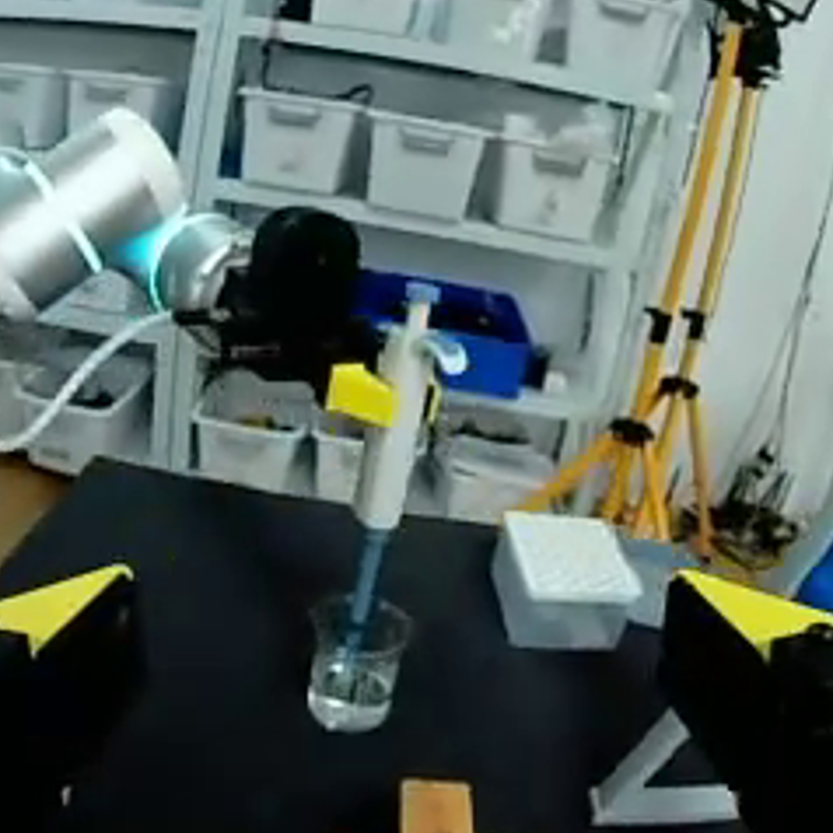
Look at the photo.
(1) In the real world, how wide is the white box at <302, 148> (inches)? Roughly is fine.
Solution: 10 in
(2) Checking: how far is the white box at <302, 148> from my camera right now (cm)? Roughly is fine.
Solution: 174 cm
